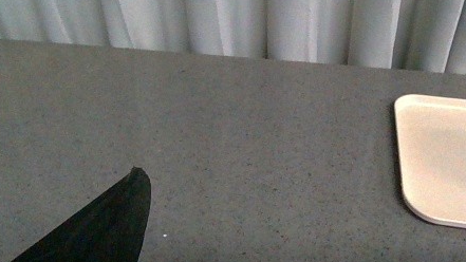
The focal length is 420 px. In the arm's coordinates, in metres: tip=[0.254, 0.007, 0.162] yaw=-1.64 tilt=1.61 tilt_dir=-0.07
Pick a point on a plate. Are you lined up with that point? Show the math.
Plate: at (460, 154)
Spot straight below the gripper: below the picture
Error right in the picture ≈ 0.206 m
Error up in the picture ≈ 0.314 m
Picture right, in the arm's axes = (cos(yaw), sin(yaw)) = (cos(-1.64), sin(-1.64)) = (-0.069, -0.998)
Picture up, in the arm's axes = (-sin(yaw), cos(yaw)) = (0.998, -0.069)
Move = error right × picture right + error up × picture up = 0.206 × (-0.069, -0.998) + 0.314 × (0.998, -0.069) = (0.299, -0.227) m
Goal = tip + move = (0.254, 0.007) + (0.299, -0.227) = (0.553, -0.220) m
Distance to move = √(0.299² + (-0.227)²) = 0.375 m
Lined up (within 0.02 m)? 0.375 ≥ 0.02, so no
